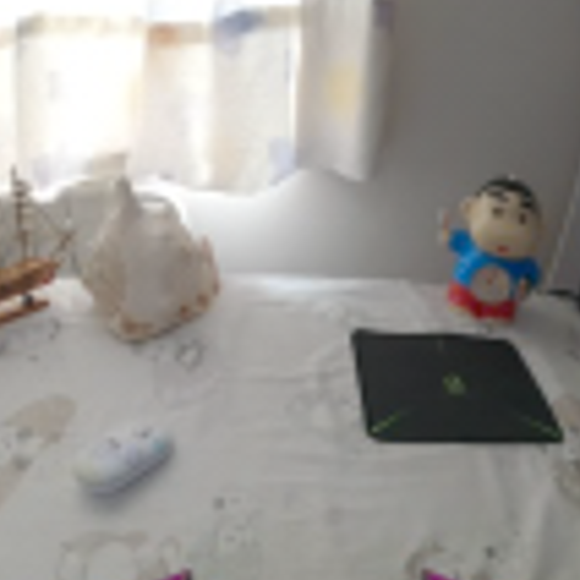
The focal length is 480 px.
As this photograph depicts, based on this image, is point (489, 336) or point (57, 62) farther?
point (57, 62)

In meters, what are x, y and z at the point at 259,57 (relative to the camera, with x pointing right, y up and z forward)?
(-0.051, 0.379, 0.702)

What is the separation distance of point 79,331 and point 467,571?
21.83 inches

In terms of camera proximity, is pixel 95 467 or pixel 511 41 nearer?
pixel 95 467

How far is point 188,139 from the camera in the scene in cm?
80.4

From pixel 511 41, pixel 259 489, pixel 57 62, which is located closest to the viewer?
pixel 259 489

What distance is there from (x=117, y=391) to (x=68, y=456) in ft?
0.355

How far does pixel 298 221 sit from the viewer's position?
0.977 m

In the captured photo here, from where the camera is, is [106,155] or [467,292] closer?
[467,292]

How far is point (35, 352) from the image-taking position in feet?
1.847

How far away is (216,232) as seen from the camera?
0.983 metres

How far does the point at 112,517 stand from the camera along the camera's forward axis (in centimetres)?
36.4

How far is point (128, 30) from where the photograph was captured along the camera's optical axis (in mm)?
764

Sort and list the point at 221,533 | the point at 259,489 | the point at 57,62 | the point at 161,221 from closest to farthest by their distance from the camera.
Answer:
the point at 221,533 → the point at 259,489 → the point at 161,221 → the point at 57,62

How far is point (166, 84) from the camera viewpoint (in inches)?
29.51

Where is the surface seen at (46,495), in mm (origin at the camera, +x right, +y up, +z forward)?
(-232, -178, 375)

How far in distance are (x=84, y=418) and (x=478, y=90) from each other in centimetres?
87.8

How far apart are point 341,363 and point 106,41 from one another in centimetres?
73.2

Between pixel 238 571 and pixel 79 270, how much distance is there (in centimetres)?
71.9

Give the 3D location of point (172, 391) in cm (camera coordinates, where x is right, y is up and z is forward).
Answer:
(-13.4, -11.0, 52.1)

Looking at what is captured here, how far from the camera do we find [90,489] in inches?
14.77

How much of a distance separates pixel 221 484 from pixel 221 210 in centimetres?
65.1

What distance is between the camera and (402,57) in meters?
0.814
